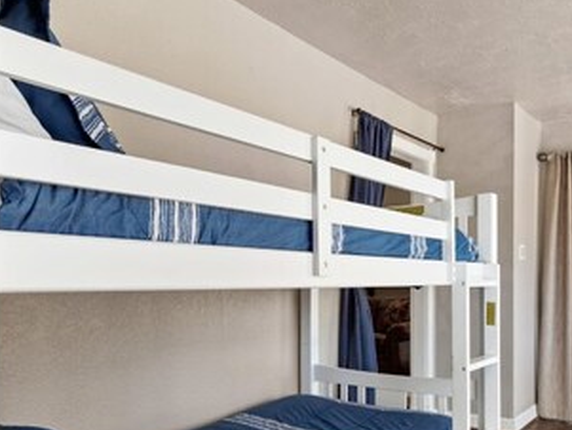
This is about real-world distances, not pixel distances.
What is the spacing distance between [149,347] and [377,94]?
2.28 m

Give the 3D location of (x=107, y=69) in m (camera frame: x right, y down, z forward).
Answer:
(-0.32, -0.27, 1.16)

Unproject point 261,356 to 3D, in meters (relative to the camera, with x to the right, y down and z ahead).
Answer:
(-0.10, 0.70, 2.90)

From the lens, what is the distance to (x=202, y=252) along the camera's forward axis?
1.31 meters

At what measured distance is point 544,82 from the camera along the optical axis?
3.68 m

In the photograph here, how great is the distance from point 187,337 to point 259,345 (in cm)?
45

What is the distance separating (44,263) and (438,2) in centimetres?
226

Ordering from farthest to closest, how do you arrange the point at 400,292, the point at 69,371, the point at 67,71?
1. the point at 400,292
2. the point at 69,371
3. the point at 67,71

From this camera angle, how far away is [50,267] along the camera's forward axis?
1.06 meters

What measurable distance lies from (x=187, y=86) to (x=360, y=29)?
1.00m

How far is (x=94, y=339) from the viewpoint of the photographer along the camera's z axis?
2.23m

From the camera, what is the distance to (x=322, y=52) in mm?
3371

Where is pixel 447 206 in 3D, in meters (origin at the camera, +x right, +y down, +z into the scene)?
(0.65, -0.03, 2.27)

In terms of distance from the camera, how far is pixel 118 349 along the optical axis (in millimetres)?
2301

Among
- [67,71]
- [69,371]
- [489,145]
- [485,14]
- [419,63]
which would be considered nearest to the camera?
[67,71]

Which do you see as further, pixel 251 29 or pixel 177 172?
pixel 251 29

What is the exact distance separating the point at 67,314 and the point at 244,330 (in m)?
0.89

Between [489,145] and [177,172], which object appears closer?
[177,172]

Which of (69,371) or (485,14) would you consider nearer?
(69,371)

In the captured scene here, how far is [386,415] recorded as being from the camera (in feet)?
8.04

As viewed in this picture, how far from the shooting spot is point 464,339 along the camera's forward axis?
2.20m

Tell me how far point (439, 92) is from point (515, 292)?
153 cm

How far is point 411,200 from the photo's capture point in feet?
15.6
